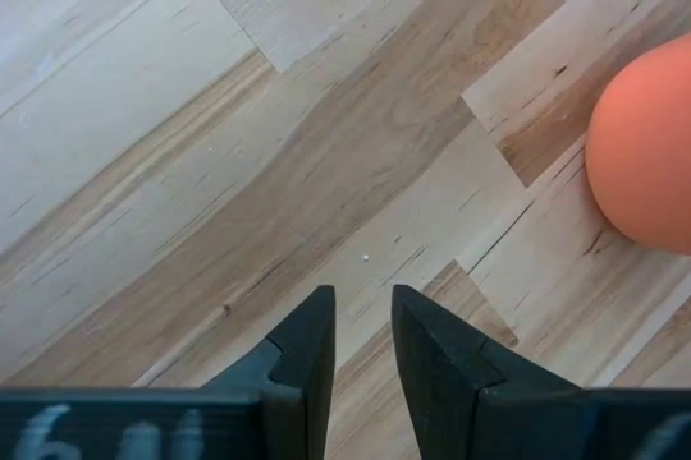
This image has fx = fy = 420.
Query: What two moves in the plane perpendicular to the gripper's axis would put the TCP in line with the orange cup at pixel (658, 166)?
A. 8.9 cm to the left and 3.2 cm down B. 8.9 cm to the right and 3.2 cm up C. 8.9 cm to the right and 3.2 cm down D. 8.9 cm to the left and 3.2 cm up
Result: B
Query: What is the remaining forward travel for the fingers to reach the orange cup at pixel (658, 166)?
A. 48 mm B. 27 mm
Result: B
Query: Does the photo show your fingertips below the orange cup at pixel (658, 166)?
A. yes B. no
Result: A
